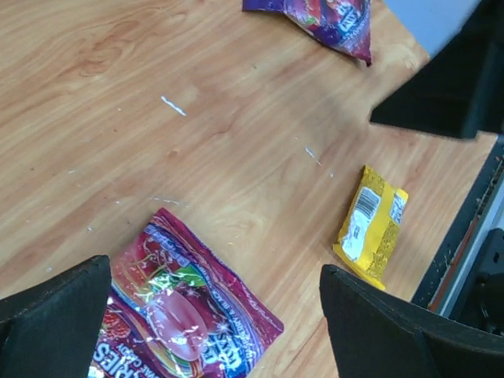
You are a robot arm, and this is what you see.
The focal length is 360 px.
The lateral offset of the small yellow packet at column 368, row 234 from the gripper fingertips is 14 cm to the right.
